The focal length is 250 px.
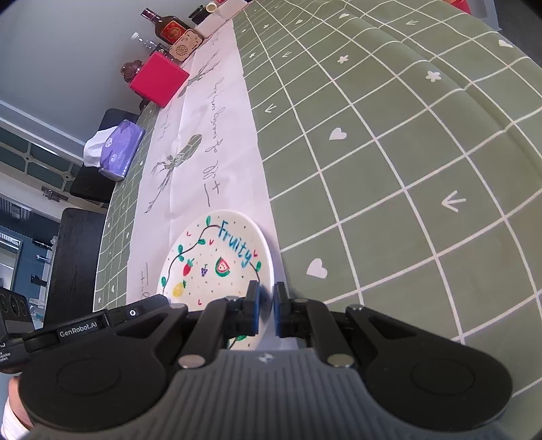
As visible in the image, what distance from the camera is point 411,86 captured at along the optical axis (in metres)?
0.156

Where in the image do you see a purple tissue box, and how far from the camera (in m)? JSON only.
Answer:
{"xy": [118, 149], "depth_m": 0.570}

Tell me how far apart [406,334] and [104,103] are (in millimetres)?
1268

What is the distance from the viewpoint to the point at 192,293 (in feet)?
0.660

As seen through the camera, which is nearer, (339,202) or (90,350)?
(90,350)

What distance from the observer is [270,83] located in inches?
11.18

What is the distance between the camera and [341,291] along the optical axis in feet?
0.488

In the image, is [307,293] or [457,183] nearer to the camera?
[457,183]

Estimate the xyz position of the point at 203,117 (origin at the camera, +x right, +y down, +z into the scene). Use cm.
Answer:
(-10.0, -17.6, 37.1)

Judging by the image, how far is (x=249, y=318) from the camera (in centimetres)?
9.6

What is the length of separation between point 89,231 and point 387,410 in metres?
0.744

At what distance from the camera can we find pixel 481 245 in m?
0.101

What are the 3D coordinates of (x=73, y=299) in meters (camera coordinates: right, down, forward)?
(-0.479, 0.177, 0.479)

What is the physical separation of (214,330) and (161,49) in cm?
99.5

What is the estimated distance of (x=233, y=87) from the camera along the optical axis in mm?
347

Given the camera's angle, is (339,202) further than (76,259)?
No

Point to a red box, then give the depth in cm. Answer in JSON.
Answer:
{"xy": [157, 83], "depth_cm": 54.0}

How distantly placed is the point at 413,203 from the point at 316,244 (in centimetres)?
7.1

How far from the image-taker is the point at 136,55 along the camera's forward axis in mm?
718

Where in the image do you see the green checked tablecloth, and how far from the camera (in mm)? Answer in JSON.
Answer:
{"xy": [389, 169], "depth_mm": 153}
